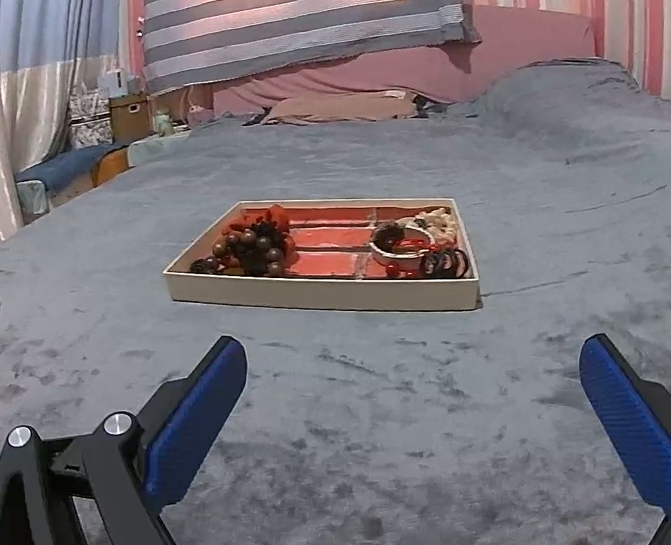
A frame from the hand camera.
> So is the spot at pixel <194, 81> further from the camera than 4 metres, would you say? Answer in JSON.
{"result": false}
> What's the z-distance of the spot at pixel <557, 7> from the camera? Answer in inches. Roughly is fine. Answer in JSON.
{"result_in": 61}
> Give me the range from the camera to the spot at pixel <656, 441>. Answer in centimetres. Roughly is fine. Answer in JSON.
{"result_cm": 6}
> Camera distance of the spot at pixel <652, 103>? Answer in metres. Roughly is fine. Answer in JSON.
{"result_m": 0.99}
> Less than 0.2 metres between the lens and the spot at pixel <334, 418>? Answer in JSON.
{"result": false}
